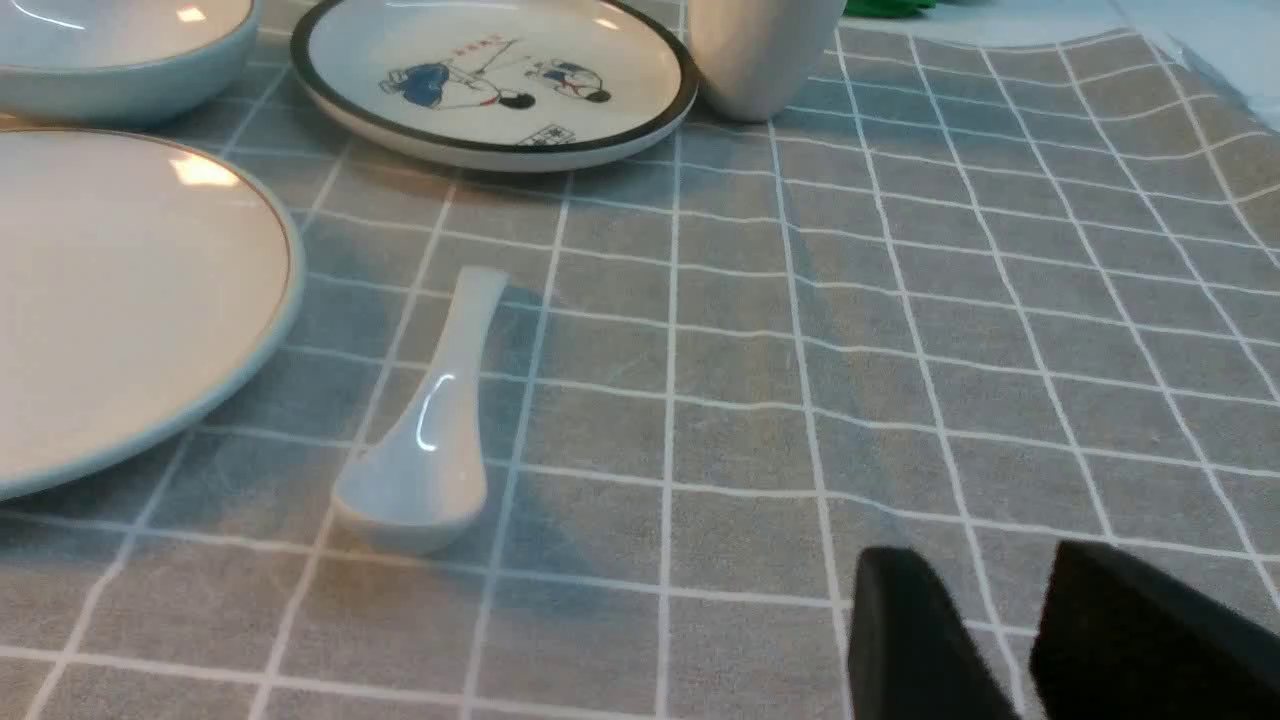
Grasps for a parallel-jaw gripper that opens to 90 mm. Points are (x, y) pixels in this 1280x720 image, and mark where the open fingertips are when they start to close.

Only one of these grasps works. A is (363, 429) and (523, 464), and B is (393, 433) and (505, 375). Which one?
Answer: A

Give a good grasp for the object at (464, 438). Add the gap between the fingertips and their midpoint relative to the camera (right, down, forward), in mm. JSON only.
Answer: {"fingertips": [[386, 390], [517, 416]], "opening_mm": 43, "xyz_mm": [-67, 9, 295]}

